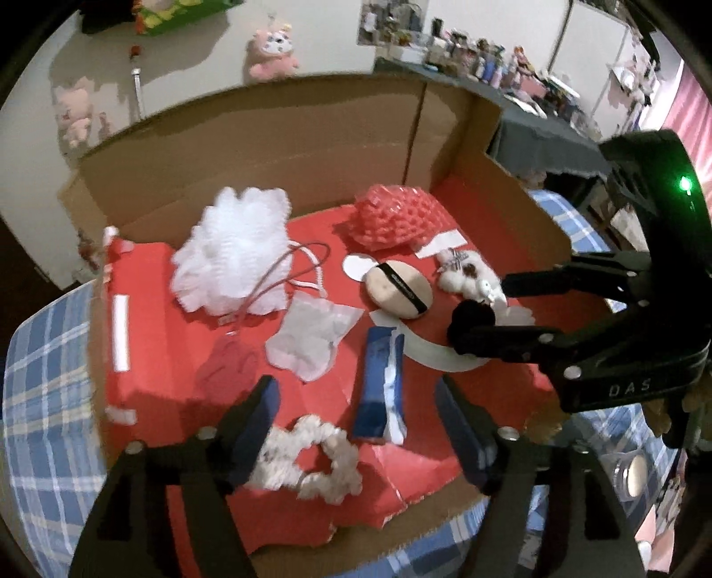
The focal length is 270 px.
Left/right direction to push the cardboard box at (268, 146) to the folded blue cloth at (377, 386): right.
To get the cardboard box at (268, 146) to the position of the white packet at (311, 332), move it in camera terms 1.5 inches right, 5.5 inches down and 0.3 inches forward.
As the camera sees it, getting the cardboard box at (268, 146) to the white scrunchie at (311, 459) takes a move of 1.5 inches right, 8.6 inches down and 0.8 inches back.
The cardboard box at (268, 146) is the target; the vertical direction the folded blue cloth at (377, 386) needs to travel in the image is up.
